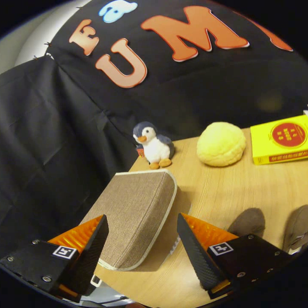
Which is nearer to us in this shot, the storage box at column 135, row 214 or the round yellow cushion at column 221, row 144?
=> storage box
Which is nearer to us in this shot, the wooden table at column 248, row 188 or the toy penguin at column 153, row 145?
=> wooden table
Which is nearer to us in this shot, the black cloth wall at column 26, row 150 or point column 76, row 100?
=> black cloth wall at column 26, row 150
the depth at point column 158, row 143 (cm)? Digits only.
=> 56.7
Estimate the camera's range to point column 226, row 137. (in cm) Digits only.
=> 37.3
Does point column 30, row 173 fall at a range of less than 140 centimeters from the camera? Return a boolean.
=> true
